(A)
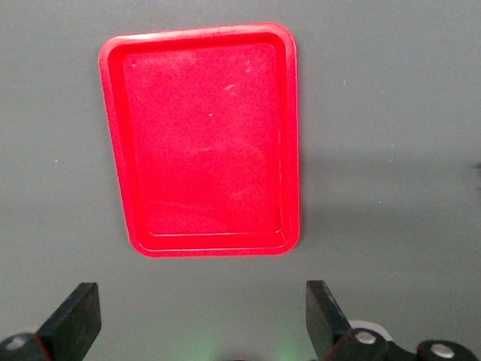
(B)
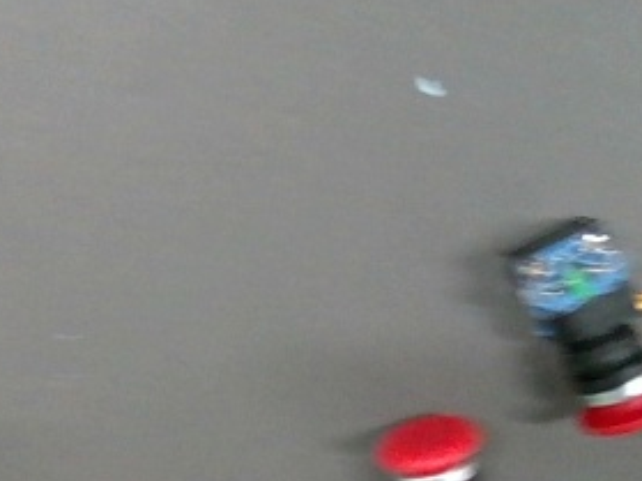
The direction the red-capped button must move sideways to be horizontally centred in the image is left.
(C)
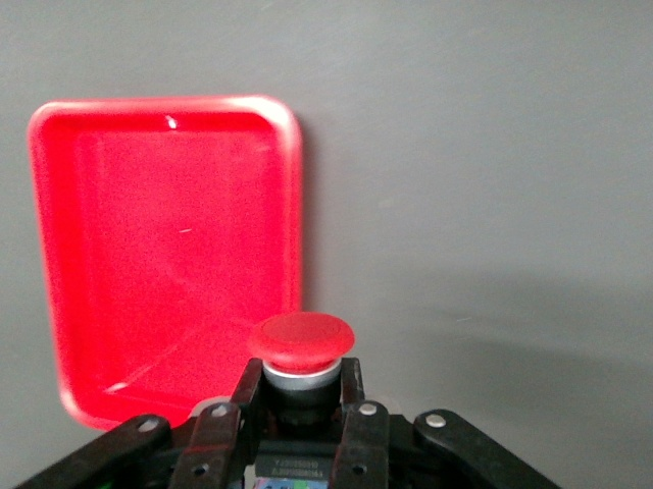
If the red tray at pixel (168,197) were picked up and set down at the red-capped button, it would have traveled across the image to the right.
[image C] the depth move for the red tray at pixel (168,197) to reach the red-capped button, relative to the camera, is closer
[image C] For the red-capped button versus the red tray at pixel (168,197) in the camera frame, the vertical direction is down.
